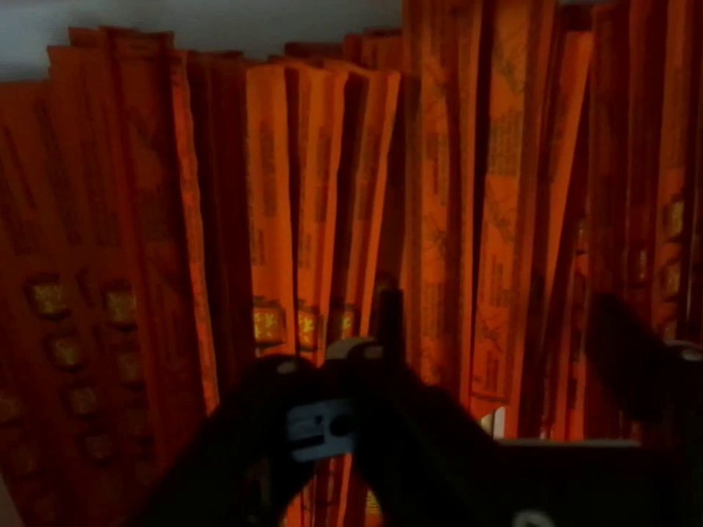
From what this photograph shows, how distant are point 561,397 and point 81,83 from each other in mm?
215

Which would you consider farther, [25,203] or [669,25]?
[25,203]

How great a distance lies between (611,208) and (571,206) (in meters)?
0.013

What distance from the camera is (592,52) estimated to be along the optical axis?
16.5 centimetres

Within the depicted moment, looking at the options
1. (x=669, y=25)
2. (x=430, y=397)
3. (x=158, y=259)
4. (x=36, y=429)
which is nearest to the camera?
(x=430, y=397)

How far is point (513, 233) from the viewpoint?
18.8 cm

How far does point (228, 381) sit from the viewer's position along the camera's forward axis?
219 mm

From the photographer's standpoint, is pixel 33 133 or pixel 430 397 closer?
pixel 430 397

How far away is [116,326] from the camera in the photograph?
0.224 meters

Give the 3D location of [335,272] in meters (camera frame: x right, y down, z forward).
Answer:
(-0.006, 0.003, 0.196)

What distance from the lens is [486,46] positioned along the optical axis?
171 millimetres

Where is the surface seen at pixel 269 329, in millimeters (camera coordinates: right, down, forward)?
(-30, 25, 202)

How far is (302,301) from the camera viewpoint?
0.648ft

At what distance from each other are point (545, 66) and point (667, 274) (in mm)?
91

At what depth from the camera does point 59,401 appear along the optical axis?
23.9cm

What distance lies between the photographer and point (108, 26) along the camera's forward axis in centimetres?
19.6

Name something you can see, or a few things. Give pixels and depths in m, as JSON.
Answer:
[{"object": "packets", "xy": [502, 167], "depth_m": 0.182}]

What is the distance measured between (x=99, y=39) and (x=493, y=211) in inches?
5.67
